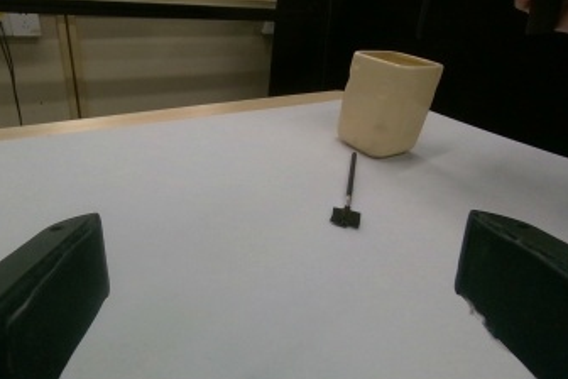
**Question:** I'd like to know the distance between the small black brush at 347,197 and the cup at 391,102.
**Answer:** Around 13.3cm

